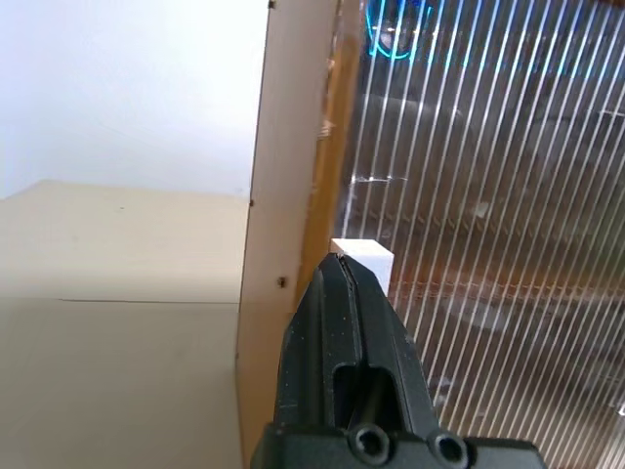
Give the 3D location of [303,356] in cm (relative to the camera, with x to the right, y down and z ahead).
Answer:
(-0.2, 2.2, 6.9)

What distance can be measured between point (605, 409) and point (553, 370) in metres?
0.049

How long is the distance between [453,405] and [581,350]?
2.89 inches

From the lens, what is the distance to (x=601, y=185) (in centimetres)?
16.8

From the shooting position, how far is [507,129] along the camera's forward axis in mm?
147

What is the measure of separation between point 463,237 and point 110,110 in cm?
62.0

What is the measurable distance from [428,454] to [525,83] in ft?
0.465

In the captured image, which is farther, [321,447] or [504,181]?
[504,181]

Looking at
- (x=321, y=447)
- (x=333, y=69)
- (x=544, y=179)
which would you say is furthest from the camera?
(x=544, y=179)

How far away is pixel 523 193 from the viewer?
160 mm

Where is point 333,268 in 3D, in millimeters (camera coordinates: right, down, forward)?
(5, 8, 94)

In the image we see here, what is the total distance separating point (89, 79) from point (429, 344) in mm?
640

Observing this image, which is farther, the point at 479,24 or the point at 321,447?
the point at 479,24

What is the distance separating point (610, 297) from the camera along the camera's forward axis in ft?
0.611

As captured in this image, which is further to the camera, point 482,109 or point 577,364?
point 577,364

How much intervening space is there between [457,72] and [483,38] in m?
0.015

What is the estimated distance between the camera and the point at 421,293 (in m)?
0.163

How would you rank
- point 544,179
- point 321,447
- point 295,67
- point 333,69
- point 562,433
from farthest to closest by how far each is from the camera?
point 562,433 → point 544,179 → point 295,67 → point 333,69 → point 321,447

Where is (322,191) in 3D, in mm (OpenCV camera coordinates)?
(3, -12, 105)

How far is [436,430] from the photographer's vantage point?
0.059m

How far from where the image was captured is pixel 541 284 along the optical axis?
177 millimetres

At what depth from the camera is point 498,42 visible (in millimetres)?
137

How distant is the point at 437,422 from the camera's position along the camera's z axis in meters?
0.062
